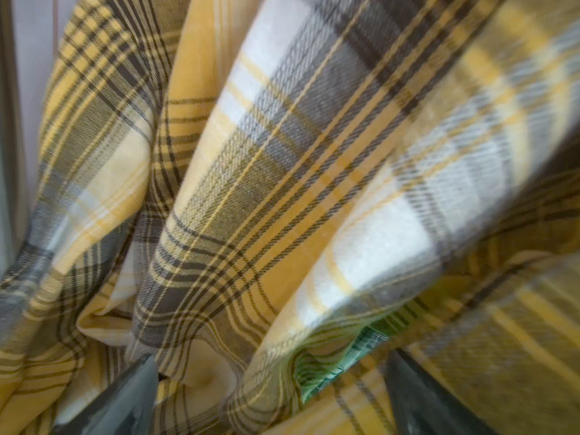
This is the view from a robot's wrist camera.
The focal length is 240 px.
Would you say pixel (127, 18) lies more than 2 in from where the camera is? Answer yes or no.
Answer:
Yes
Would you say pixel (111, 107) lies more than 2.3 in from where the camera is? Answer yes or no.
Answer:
Yes
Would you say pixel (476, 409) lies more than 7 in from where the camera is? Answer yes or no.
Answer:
No
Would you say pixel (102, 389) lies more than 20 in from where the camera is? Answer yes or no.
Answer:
No
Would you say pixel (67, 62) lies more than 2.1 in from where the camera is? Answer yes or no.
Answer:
Yes
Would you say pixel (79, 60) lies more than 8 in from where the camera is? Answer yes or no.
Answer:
No
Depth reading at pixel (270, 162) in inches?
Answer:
Approx. 3.8 in
